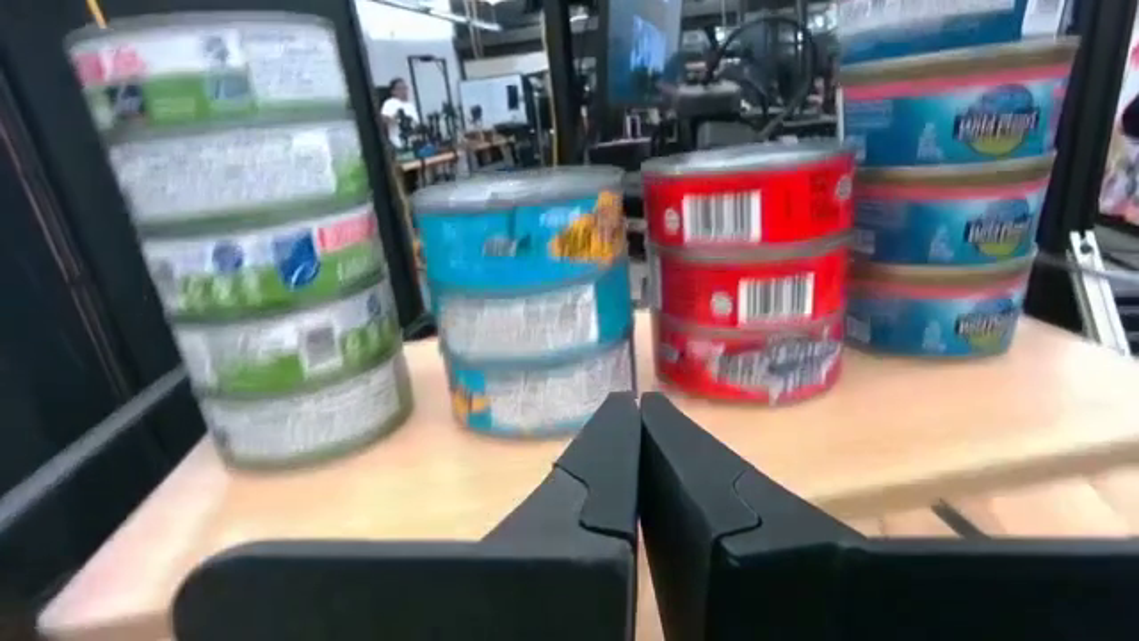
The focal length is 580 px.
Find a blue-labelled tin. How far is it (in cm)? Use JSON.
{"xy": [524, 228], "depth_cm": 20.6}
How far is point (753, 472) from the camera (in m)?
0.073
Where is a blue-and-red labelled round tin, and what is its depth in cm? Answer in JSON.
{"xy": [954, 107], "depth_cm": 23.0}
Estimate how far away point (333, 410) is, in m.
0.233
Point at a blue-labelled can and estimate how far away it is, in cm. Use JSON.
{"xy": [938, 214], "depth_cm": 24.6}
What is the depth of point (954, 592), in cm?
3.5
